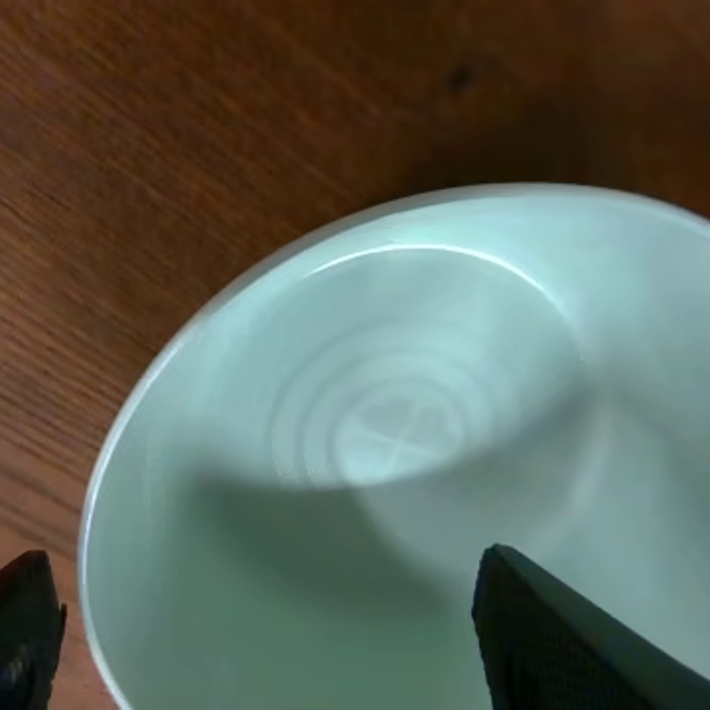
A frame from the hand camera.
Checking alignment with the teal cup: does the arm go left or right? right
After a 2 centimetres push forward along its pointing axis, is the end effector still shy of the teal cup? Yes
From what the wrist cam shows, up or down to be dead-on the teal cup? up
